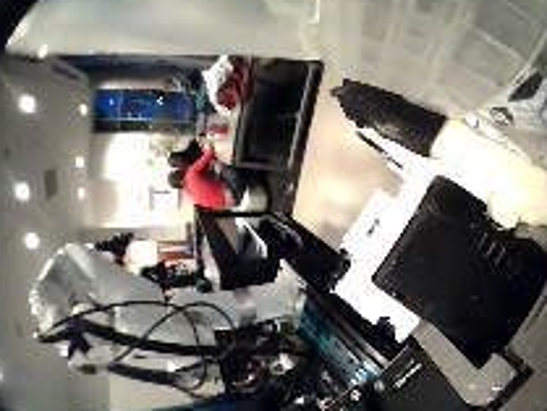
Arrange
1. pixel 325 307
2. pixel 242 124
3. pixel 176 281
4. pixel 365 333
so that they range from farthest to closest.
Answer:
pixel 242 124, pixel 176 281, pixel 325 307, pixel 365 333

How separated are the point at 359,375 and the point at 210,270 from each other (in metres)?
0.639

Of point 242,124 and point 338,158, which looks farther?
point 242,124

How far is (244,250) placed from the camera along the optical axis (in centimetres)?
119.5

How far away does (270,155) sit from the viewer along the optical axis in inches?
92.26

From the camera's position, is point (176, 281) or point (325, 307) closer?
point (325, 307)

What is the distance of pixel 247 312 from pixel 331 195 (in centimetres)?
35.9

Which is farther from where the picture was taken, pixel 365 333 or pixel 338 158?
pixel 338 158

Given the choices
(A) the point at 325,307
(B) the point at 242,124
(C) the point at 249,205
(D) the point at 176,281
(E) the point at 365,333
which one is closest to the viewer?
(E) the point at 365,333

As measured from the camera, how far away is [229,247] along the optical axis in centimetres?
89.0

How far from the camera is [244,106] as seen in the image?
132.7cm

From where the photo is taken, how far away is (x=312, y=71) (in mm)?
1442

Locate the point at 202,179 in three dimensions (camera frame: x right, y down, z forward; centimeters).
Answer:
(-71.6, -26.9, 199.9)

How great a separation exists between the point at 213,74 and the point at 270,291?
158.2 cm

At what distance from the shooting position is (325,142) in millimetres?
508

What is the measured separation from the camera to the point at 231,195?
216.1 centimetres

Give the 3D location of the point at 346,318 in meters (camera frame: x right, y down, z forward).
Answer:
(0.148, 0.238, 0.355)

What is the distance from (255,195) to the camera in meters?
2.195

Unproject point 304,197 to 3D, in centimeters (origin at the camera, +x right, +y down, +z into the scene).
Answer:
(9.2, -2.5, 58.6)

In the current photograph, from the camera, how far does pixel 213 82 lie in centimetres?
139.8

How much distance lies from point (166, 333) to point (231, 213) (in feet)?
3.744

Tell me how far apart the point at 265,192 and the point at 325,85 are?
5.877 feet

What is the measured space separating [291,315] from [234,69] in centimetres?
162.8
